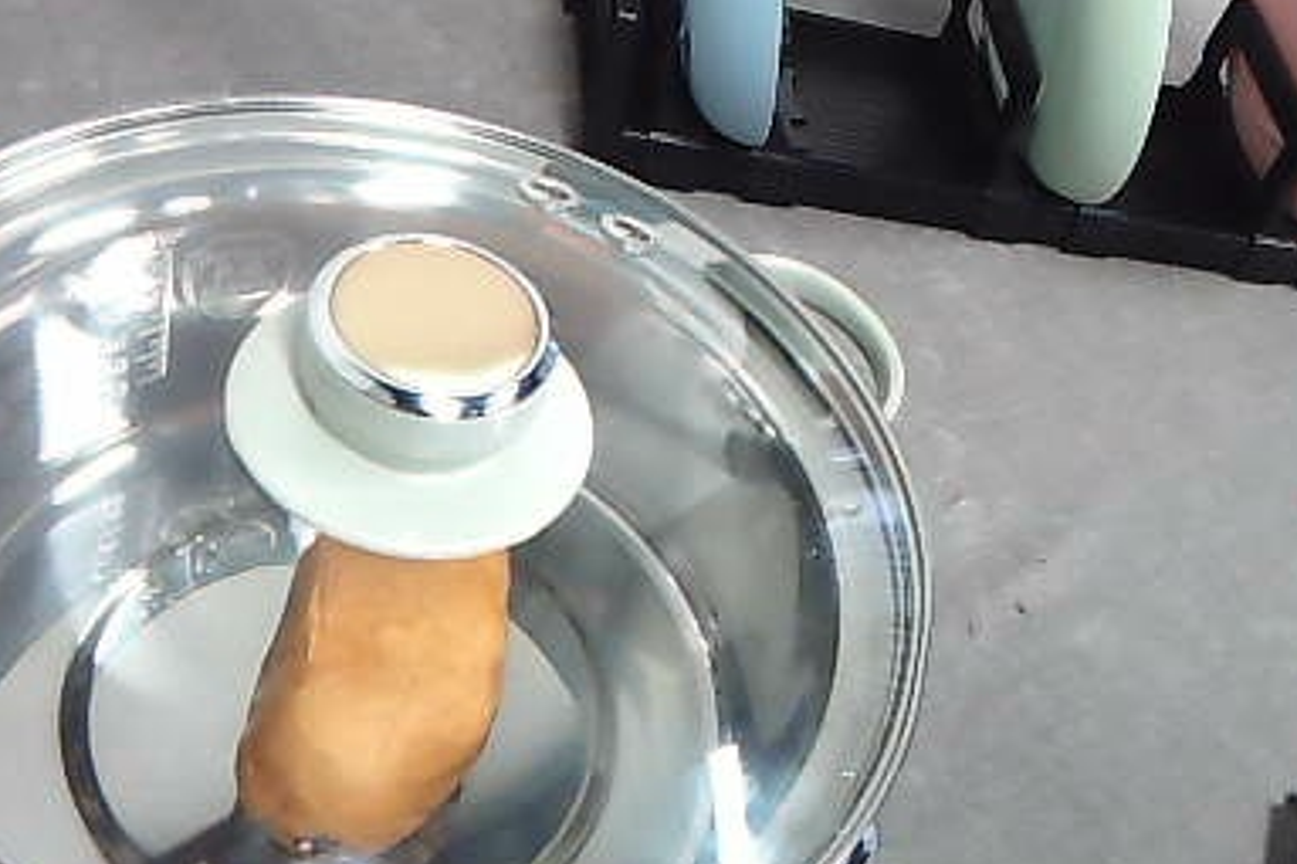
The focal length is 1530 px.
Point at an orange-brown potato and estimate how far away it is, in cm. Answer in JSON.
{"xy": [384, 672], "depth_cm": 34.0}
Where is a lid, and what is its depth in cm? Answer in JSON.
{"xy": [8, 560], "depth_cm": 37.5}
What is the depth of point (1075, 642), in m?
0.558
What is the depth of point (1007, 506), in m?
0.592
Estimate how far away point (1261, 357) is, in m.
0.700
